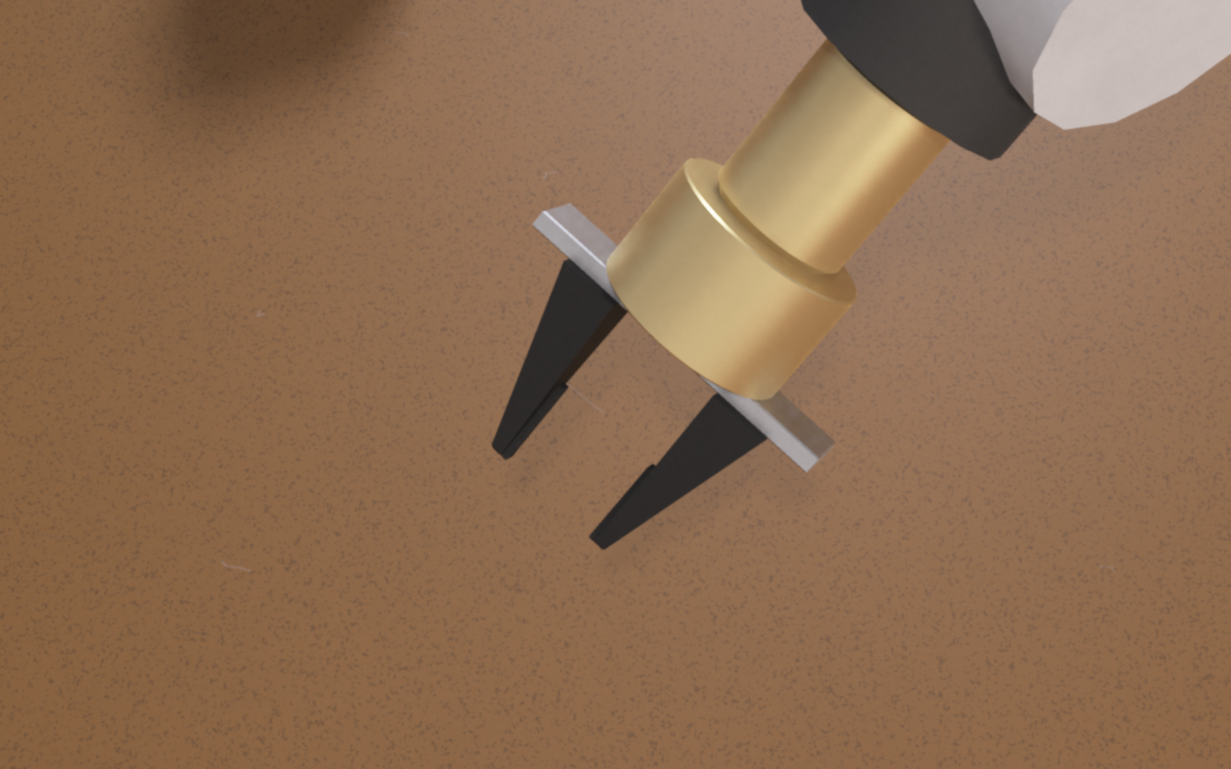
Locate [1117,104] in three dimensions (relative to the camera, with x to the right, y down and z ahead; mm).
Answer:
(133, -74, 552)

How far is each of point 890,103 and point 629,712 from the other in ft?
0.984

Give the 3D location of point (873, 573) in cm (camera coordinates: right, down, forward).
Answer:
(9.8, 7.2, 79.2)

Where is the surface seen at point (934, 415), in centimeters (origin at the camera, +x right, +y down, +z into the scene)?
(12.6, 1.2, 82.4)

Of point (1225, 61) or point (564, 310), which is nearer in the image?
point (564, 310)

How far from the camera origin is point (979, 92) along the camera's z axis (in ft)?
1.757

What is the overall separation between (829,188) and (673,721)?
0.273 meters

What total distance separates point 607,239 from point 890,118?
10.2 cm

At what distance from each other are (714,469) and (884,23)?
0.453ft

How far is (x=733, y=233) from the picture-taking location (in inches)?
22.05

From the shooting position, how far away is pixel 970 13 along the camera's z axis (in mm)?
526

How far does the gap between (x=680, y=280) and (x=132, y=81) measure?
42.4 cm

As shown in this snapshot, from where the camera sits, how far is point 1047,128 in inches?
35.05

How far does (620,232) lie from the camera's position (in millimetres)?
868

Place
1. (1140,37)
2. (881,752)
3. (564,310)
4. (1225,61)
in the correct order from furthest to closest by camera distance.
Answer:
1. (1225,61)
2. (881,752)
3. (564,310)
4. (1140,37)

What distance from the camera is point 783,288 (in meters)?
0.562

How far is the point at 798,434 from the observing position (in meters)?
0.589

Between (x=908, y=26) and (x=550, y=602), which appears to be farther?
(x=550, y=602)

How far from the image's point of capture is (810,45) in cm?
91.3

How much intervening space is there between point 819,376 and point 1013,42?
0.329 metres

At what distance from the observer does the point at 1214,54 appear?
557 mm

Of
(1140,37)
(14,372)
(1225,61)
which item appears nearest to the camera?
(1140,37)

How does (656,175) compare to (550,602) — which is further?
(656,175)
